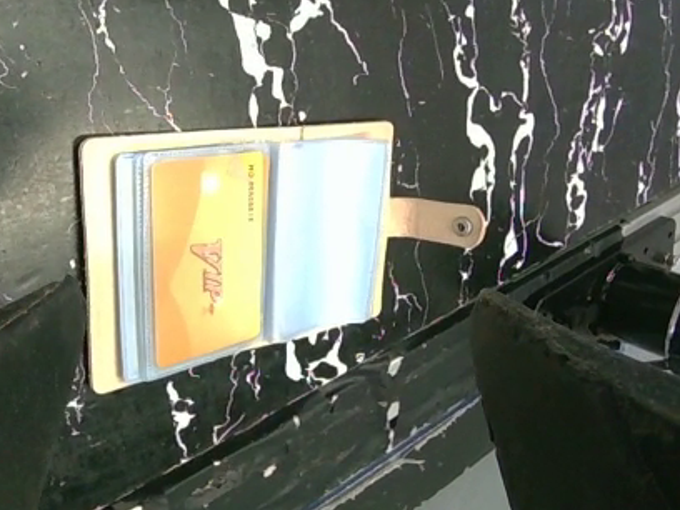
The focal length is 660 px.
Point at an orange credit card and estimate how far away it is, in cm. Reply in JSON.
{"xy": [210, 197], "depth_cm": 26.6}
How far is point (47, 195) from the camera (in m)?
0.239
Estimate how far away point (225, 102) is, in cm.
27.4
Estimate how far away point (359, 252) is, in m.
0.320
